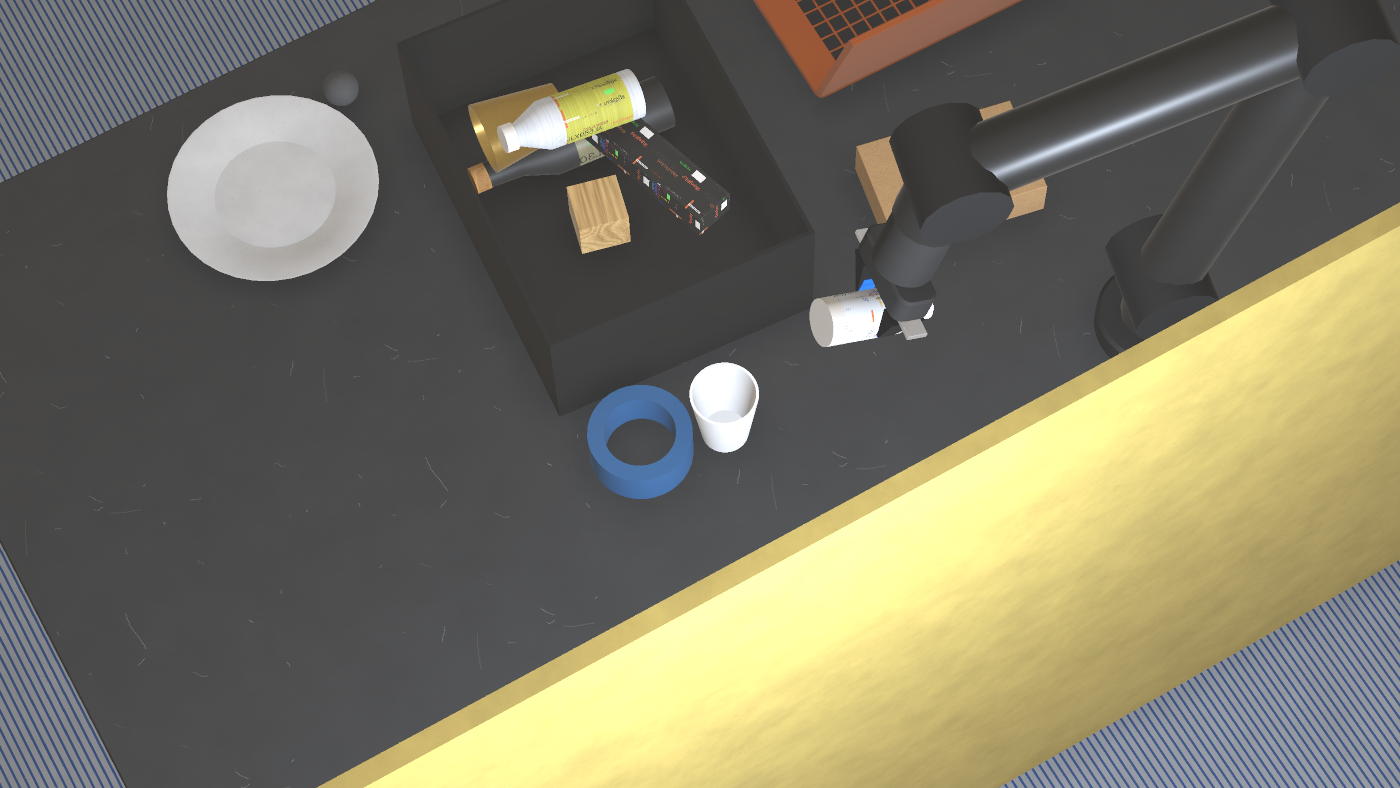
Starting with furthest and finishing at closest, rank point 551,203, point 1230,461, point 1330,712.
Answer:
point 1330,712, point 551,203, point 1230,461

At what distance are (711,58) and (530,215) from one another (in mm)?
276

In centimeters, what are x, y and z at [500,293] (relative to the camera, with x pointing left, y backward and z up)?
(21.5, -326.3, 10.8)

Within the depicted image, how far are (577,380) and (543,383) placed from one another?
0.263 ft

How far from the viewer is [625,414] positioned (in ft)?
10.495

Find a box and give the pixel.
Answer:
(664, 173)

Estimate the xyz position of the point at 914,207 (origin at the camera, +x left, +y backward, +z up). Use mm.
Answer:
(-201, -2833, 175)

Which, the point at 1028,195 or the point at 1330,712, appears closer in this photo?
the point at 1028,195

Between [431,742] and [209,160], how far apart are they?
100.6 centimetres

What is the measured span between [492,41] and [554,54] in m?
0.103

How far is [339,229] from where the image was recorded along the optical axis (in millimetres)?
3308

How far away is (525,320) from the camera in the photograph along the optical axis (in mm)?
3159

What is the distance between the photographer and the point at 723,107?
325.8cm

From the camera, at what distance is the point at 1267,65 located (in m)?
2.744

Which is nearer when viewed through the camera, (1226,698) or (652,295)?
(652,295)

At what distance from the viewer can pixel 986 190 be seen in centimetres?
279.7

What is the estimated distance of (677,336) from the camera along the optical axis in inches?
125.24

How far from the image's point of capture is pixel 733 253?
3296mm
